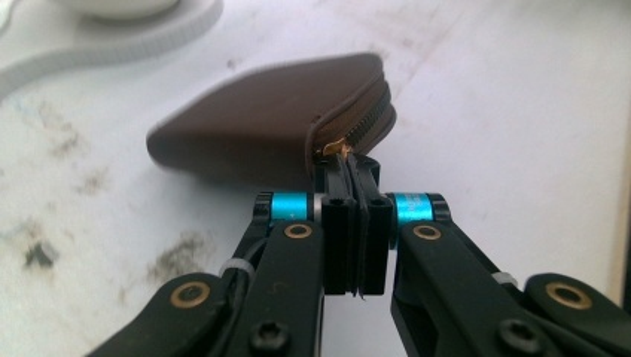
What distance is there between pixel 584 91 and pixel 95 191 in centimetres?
33.5

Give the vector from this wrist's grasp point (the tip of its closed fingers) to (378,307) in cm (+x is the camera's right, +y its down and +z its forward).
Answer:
(1.8, 4.9, 2.8)

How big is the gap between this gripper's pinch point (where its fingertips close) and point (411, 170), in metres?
0.089

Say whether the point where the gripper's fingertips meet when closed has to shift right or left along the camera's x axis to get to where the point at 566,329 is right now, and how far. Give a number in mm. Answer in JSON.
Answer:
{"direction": "right", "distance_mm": 30}

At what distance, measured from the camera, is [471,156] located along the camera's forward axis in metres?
0.197

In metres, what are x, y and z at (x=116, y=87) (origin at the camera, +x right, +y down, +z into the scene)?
(-0.142, -0.065, 0.228)

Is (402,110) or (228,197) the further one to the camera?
(402,110)

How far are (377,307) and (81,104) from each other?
0.226m

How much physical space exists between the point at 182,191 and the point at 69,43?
163mm

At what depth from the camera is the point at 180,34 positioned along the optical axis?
25.7 cm

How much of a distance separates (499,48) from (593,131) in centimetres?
10.3

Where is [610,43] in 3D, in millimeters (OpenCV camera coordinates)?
(260, -119, 283)

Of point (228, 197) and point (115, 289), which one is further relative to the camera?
point (228, 197)

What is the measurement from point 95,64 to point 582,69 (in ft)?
1.249

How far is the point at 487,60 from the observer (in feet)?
0.858

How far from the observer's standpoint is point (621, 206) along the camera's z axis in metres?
0.178

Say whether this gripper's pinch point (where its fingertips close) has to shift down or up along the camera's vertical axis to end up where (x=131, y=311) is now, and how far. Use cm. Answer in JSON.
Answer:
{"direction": "down", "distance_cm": 4.9}

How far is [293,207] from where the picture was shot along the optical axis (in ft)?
0.291

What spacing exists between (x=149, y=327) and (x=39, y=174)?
18.4 centimetres

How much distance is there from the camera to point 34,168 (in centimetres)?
18.2

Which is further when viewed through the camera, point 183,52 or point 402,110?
point 183,52

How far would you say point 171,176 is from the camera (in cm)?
18.2

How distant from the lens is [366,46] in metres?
0.268

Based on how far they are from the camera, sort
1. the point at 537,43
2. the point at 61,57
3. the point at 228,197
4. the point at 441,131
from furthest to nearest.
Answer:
the point at 537,43, the point at 61,57, the point at 441,131, the point at 228,197

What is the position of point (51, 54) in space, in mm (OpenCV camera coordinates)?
(-189, -89, 229)

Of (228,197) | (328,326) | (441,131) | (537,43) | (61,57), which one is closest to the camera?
(328,326)

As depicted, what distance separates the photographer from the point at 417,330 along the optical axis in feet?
0.238
